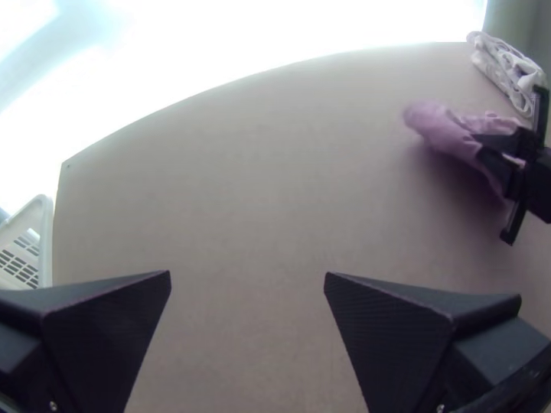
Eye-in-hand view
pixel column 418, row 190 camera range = 0.28 m.
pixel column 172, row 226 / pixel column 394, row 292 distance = 0.26 m.
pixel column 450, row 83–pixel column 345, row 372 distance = 0.53 m.
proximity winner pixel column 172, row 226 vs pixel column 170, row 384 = Pixel column 170, row 384.
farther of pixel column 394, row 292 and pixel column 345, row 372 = Pixel column 345, row 372.
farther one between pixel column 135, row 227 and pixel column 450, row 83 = Pixel column 450, row 83.
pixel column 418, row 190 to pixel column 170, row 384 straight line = 0.34 m.
